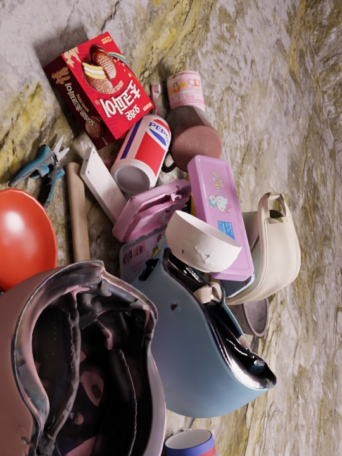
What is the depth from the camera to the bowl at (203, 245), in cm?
78.6
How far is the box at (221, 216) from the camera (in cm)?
92.0
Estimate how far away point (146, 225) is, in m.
0.88
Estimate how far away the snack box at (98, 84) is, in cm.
85.0
